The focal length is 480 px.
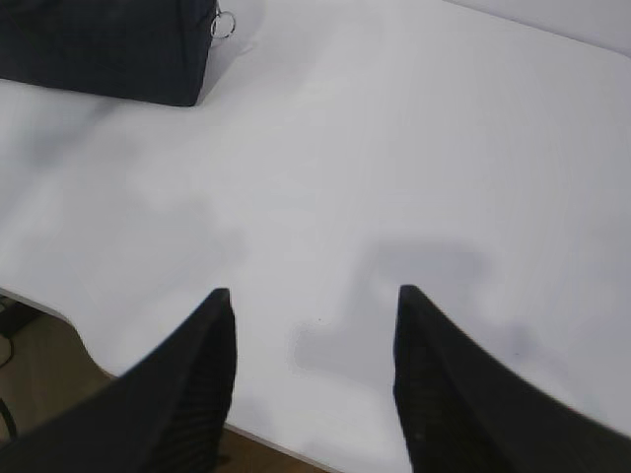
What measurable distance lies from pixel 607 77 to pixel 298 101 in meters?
0.375

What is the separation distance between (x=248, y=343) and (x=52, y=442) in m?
0.291

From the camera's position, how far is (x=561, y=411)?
70mm

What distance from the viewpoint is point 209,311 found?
0.332 ft

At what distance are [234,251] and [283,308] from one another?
0.063m

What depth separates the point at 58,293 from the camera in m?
0.350

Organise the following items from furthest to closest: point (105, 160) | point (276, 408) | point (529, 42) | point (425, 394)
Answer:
1. point (529, 42)
2. point (105, 160)
3. point (276, 408)
4. point (425, 394)

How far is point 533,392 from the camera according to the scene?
0.247ft

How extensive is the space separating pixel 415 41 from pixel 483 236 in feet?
0.891

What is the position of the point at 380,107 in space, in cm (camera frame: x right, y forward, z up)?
(6.5, 50.2, 11.5)

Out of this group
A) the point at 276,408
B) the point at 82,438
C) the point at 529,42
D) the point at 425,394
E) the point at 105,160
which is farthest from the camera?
the point at 529,42

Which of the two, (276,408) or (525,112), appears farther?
(525,112)

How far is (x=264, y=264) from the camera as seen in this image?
38.3 cm

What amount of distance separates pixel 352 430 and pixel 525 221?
0.244 metres

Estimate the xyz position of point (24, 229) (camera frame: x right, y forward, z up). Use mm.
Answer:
(-226, 376, -8)

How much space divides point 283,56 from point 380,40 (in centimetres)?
12.0

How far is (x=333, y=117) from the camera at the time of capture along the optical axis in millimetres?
486

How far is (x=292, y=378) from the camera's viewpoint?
33.4cm

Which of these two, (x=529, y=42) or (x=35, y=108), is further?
(x=529, y=42)

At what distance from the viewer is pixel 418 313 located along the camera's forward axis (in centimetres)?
10.1

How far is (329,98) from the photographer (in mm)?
501

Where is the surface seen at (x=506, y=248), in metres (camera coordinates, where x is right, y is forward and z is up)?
(0.162, 0.418, -0.026)

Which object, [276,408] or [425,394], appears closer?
[425,394]
